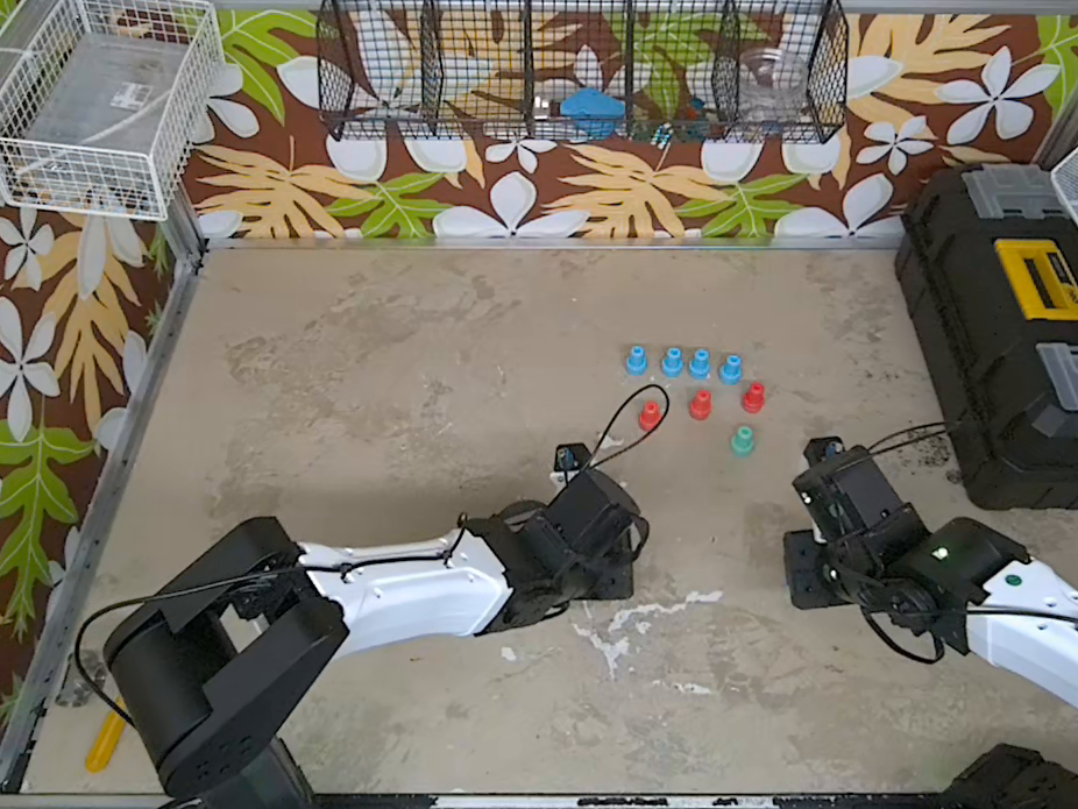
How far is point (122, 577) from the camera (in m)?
0.93
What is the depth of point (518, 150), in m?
1.15
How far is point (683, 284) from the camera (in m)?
1.20
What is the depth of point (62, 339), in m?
0.95
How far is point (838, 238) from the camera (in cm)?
127.2
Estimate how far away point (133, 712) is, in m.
0.46
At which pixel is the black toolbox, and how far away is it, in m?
(1015, 312), 0.923 m
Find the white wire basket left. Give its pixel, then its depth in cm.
(89, 103), 87.0 cm
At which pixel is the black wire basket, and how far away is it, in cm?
(482, 47), 98.9 cm
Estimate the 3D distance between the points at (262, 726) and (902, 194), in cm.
105.2
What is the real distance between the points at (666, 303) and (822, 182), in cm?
27.8
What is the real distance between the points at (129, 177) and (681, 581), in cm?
68.5
